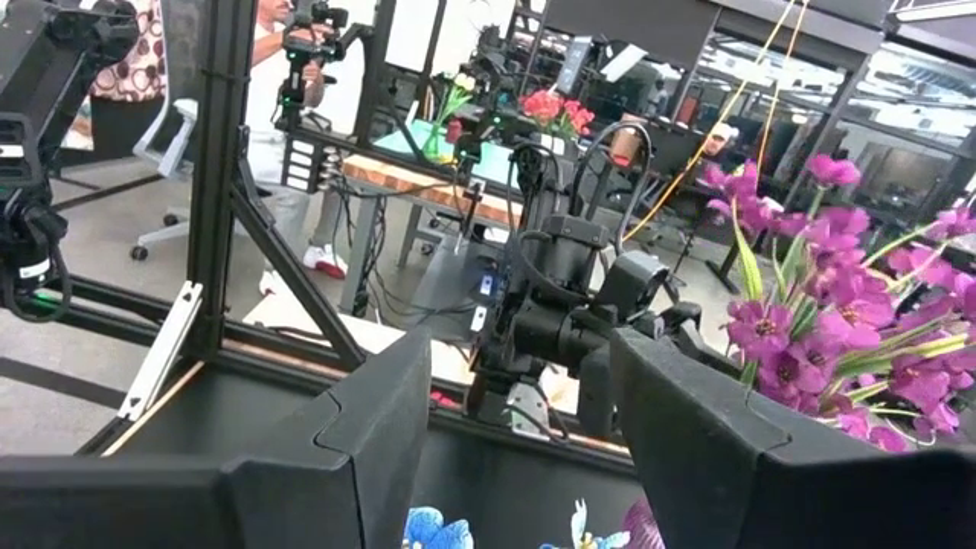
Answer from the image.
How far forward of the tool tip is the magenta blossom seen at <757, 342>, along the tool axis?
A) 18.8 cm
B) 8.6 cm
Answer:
A)
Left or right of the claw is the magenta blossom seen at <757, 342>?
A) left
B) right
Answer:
B)
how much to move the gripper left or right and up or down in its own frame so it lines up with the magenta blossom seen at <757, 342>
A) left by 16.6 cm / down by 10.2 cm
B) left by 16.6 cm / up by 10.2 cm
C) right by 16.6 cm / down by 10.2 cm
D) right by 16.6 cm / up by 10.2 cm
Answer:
C)
